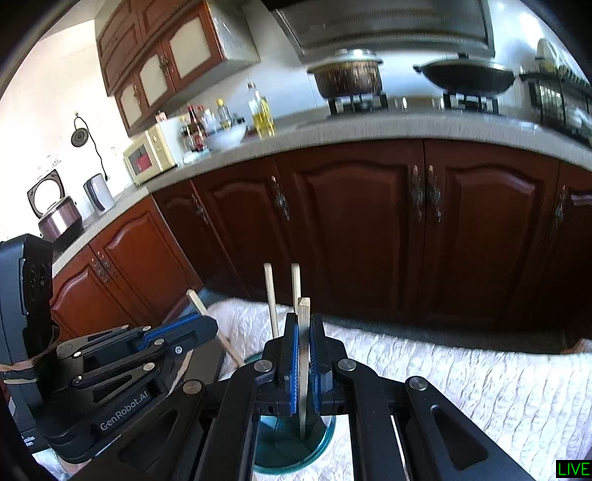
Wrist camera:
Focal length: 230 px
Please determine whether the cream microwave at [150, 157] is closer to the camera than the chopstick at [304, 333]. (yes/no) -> no
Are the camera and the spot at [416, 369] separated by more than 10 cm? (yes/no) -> yes
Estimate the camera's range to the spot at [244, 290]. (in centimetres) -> 115.3
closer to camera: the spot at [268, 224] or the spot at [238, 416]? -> spot at [238, 416]
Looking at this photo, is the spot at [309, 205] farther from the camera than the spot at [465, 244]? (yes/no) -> yes
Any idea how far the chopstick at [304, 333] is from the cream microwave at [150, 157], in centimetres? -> 142.5
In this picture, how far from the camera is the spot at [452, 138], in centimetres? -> 35.5
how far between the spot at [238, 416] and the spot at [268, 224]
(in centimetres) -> 74.8
